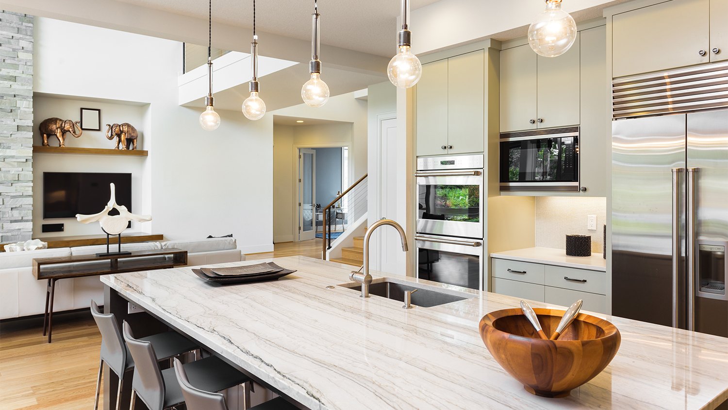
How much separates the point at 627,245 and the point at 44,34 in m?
8.18

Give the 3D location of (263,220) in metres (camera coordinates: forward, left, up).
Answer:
(9.77, 2.07, -0.33)

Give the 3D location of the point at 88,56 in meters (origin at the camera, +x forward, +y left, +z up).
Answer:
(7.51, 4.37, 2.36)

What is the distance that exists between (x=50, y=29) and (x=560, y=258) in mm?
7827

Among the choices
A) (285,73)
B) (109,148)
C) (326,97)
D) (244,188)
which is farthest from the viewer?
(244,188)

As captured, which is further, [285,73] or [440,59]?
[285,73]

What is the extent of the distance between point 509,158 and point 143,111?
6.99m

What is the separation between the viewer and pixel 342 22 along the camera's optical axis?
4465 millimetres

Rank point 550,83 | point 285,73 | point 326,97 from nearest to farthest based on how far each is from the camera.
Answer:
point 326,97 → point 550,83 → point 285,73

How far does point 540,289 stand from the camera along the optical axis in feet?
11.3

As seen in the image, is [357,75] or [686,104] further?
[357,75]

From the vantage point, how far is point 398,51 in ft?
6.72

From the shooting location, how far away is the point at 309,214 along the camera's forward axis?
11.9 metres

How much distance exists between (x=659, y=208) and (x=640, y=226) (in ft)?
0.50

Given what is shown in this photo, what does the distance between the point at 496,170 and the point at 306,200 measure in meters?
8.35

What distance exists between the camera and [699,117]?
2590 mm

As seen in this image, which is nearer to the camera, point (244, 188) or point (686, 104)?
point (686, 104)

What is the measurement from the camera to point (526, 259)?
3.53 meters

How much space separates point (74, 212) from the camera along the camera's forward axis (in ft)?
25.3

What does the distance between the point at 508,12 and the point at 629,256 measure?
1922 mm

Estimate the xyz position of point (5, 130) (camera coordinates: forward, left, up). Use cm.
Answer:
(673, 509, 105)

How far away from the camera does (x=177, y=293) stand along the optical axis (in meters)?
2.20

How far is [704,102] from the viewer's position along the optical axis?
8.50 ft
